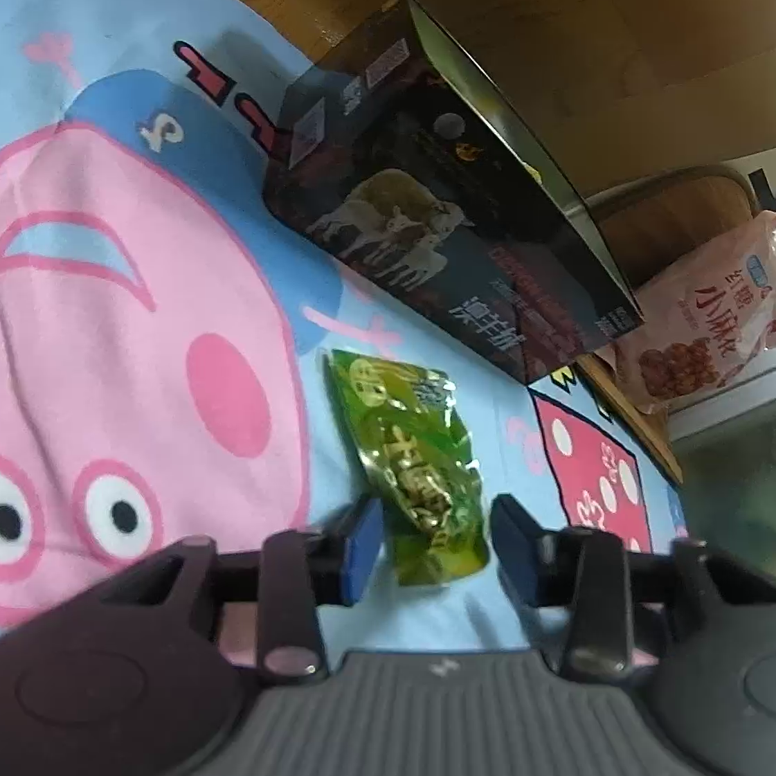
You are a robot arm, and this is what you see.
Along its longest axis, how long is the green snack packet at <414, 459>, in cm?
approximately 8.1 centimetres
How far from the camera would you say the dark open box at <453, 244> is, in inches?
approximately 8.1 inches
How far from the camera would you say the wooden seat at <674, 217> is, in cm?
approximately 43.3 centimetres
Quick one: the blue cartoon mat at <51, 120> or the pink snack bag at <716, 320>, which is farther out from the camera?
the pink snack bag
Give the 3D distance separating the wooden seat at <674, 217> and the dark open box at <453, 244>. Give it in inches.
approximately 13.0 inches
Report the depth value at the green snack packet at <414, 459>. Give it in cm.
approximately 16.3 centimetres
